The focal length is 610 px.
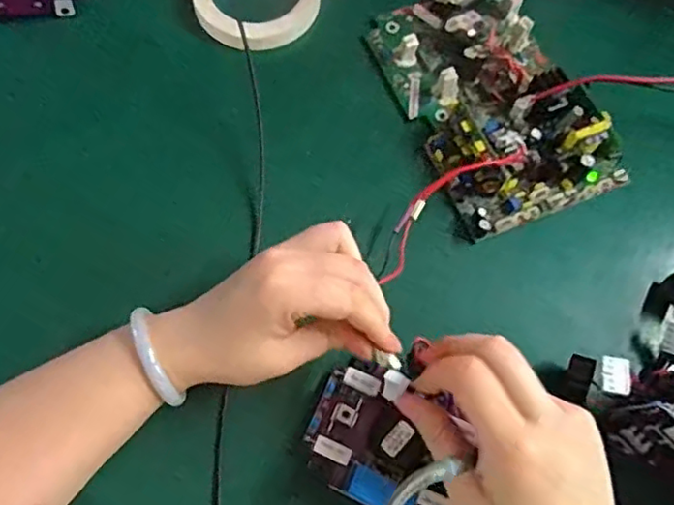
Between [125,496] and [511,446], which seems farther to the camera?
[125,496]

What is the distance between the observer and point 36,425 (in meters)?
0.33

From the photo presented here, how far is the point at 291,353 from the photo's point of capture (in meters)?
0.35

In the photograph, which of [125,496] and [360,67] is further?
[360,67]

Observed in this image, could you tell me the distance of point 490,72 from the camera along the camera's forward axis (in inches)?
18.44

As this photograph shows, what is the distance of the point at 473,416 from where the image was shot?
306 mm

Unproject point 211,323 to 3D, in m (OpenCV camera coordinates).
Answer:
(-0.069, 0.039, 0.331)

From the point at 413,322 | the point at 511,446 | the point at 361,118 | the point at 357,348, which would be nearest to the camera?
the point at 511,446

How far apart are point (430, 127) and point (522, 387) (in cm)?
22.3

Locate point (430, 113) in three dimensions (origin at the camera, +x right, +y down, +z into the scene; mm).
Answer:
(69, -105, 466)

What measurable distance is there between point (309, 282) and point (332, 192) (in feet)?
0.46

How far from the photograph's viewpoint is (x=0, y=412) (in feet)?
1.09

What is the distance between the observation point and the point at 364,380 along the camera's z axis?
0.39 metres

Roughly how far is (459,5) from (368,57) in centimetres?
7.8

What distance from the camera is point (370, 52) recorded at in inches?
19.05

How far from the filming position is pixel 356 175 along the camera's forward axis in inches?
17.70

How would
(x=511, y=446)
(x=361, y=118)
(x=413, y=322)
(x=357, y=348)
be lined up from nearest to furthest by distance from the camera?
(x=511, y=446)
(x=357, y=348)
(x=413, y=322)
(x=361, y=118)

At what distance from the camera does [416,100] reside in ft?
1.54

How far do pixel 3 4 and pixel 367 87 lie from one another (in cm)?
29.6

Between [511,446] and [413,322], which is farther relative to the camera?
[413,322]

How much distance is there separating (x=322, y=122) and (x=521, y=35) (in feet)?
0.55

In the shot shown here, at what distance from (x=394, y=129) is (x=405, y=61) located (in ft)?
0.19

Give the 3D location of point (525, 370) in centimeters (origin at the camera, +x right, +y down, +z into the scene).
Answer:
(9.1, 5.7, 31.3)
